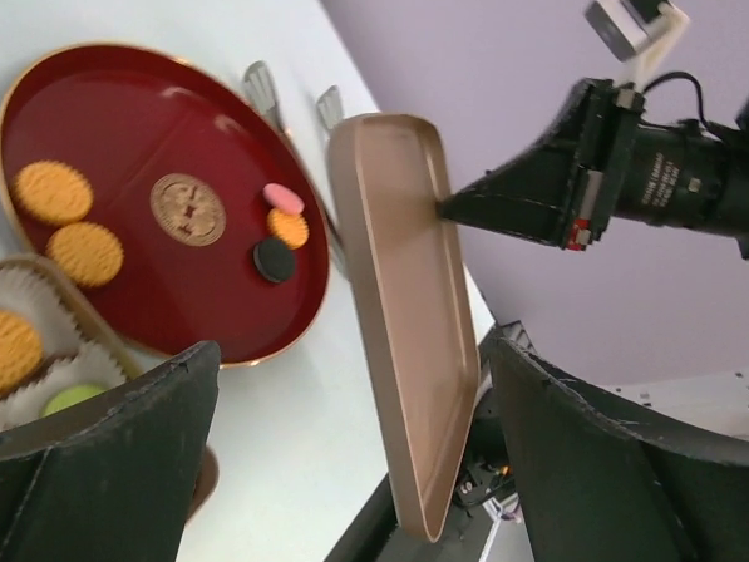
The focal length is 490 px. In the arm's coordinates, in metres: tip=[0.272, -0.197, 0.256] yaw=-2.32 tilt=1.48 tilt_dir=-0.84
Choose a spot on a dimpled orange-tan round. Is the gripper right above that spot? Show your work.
Dimpled orange-tan round: at (289, 227)
Going straight down, the gripper lands at: (73, 475)
Offset right in the picture ~ 0.133 m
Offset up in the picture ~ 0.263 m
Picture right, in the arm's axes = (cos(yaw), sin(yaw)) = (cos(-2.32), sin(-2.32)) = (-0.681, -0.732)
Picture up, in the arm's axes = (-sin(yaw), cos(yaw)) = (0.732, -0.681)
Move = offset right * picture right + offset up * picture up = 0.133 * (-0.681, -0.732) + 0.263 * (0.732, -0.681) = (0.102, -0.276) m
Target = tip + move = (0.272, -0.197) + (0.102, -0.276) = (0.374, -0.473) m
Distance to move = sqrt(0.102**2 + (-0.276)**2) = 0.294 m
Lined up (within 0.02 m)? 0.294 >= 0.02, so no
